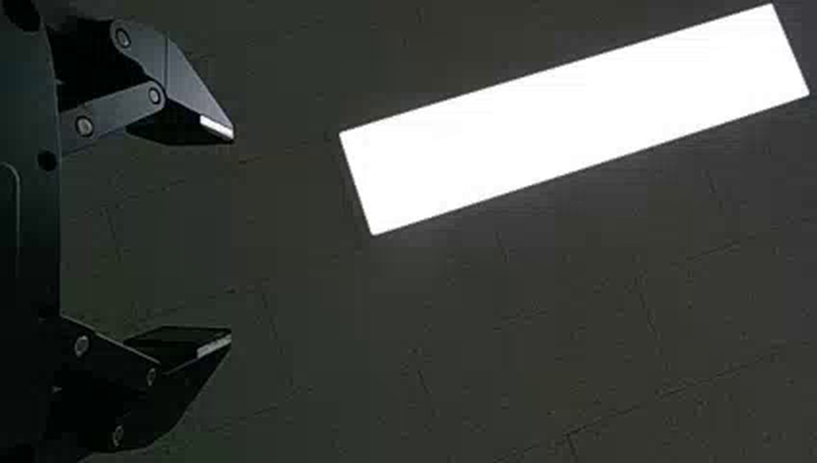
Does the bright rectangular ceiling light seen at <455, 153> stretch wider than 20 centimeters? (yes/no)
Yes

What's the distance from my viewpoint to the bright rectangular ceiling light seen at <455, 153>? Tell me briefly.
Close to 105.3 centimeters.

